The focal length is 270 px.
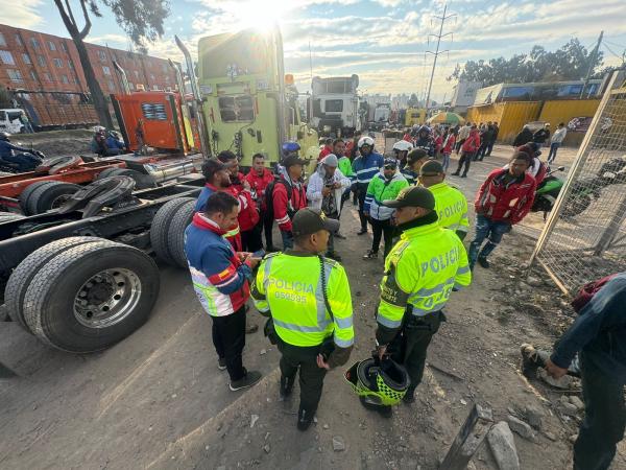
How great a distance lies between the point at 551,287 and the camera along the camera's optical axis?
158 inches

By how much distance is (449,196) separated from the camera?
9.91ft

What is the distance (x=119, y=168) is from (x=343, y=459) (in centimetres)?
714

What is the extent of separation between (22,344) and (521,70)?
91.1m

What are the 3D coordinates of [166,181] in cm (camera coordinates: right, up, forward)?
(-371, 136, 685)

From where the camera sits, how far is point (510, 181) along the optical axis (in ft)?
12.6

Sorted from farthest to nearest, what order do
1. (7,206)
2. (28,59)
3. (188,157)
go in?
(28,59) > (188,157) > (7,206)

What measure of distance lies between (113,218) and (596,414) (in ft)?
16.8

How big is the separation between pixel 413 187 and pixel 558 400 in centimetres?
246

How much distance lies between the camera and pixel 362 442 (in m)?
2.18

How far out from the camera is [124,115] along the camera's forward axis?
28.3ft

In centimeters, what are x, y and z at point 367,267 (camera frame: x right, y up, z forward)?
(95, -57, 470)

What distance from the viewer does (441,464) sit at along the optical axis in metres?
1.85

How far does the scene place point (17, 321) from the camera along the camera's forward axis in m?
2.67

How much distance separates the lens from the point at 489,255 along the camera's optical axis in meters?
5.01

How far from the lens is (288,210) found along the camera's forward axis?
13.2 ft

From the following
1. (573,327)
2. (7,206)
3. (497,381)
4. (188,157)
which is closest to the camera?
(573,327)

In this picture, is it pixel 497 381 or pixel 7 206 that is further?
pixel 7 206

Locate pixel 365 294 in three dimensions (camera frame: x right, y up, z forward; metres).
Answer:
(0.78, -0.87, 4.00)

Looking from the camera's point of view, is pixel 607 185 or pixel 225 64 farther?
pixel 225 64

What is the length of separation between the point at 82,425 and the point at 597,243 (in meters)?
7.46

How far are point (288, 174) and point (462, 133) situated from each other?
11.5 metres
